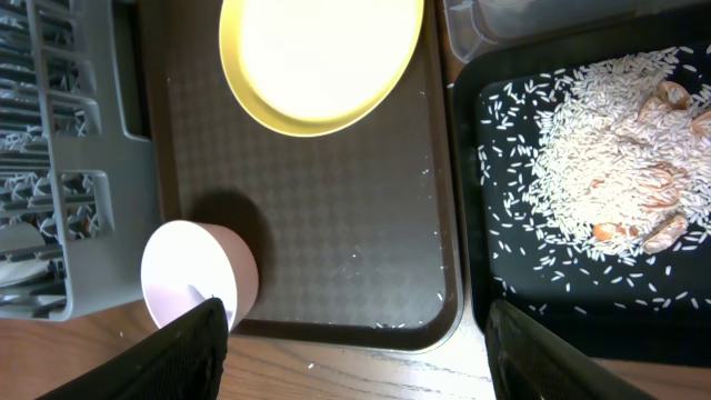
With 0.3 m more along my pointing direction, would I still be short of the white cup?
no
With 0.1 m more along my pointing direction, would I still be short of the yellow plate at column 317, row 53?
yes
How do I reposition the tool tip sideways and up or down so it's aimed at the yellow plate? Answer in a sentence.
Pointing the fingers straight at the yellow plate calls for a shift of 0.03 m left and 0.06 m up.
How much lateral travel brings the tool tip in line with the white cup? Answer in a sentence.
The off-center distance of the white cup from the gripper centerline is 0.16 m left.
